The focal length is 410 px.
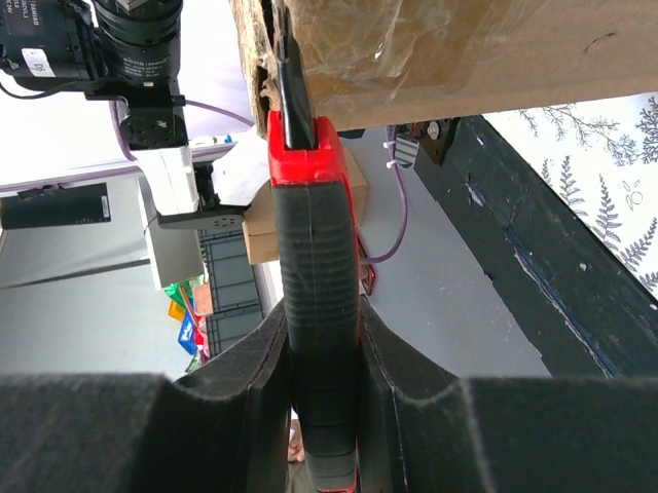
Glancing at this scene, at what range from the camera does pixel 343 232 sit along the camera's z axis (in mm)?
81

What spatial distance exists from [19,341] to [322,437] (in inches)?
124.49

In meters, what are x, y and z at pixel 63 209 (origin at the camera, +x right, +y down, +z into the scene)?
(-0.584, -0.092, 0.877)

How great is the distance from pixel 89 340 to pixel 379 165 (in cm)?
261.2

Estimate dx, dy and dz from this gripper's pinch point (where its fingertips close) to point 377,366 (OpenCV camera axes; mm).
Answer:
(11, 4, -67)

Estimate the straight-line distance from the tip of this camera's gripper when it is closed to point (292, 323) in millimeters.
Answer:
61

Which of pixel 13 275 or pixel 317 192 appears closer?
pixel 317 192

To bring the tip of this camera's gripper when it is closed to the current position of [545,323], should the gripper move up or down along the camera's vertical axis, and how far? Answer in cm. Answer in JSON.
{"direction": "down", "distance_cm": 4.0}

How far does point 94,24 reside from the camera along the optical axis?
0.957ft

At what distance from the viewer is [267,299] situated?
248.1 cm

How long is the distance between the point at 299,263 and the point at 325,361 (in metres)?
0.024

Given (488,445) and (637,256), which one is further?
(637,256)

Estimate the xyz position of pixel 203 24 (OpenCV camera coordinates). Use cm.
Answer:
(-19.8, -35.6, 62.7)

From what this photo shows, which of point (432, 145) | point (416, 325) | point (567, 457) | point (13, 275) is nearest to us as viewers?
point (567, 457)

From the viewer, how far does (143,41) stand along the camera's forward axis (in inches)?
11.25

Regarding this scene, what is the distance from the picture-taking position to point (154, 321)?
2654mm

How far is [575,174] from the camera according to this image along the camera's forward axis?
0.274 metres

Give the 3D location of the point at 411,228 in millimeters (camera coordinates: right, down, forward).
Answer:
(112, -31, 551)

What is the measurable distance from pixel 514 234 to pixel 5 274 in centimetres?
339.6

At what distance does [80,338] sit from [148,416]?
3030 mm

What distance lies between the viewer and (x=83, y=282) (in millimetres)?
2765

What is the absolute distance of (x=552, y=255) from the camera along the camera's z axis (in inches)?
12.17

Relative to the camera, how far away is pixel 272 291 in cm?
251.6

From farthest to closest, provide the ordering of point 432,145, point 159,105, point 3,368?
point 3,368 > point 432,145 > point 159,105

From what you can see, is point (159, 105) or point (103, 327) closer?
point (159, 105)

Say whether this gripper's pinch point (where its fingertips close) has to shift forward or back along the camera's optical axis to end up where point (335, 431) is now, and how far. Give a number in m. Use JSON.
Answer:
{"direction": "back", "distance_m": 0.052}

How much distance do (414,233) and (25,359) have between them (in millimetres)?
2858
